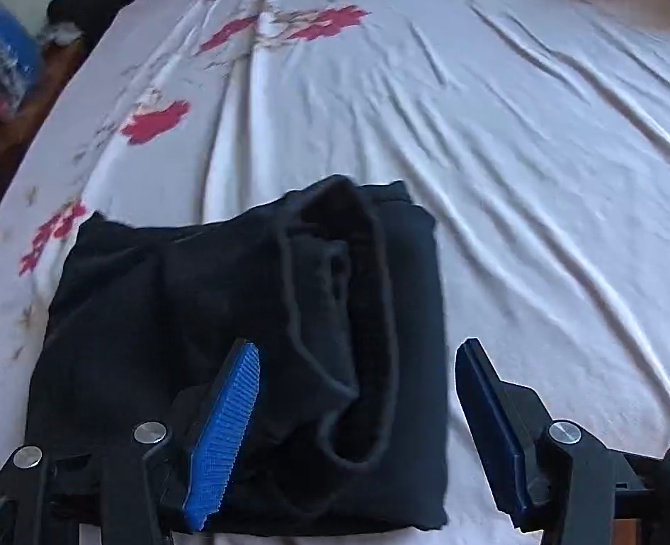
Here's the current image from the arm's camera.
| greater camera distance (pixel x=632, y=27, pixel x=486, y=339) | pixel x=632, y=27 |
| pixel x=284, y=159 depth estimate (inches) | 15.5 |
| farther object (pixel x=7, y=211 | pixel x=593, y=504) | pixel x=7, y=211 |
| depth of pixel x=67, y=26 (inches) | 50.4 |
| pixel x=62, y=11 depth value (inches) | 50.3 |
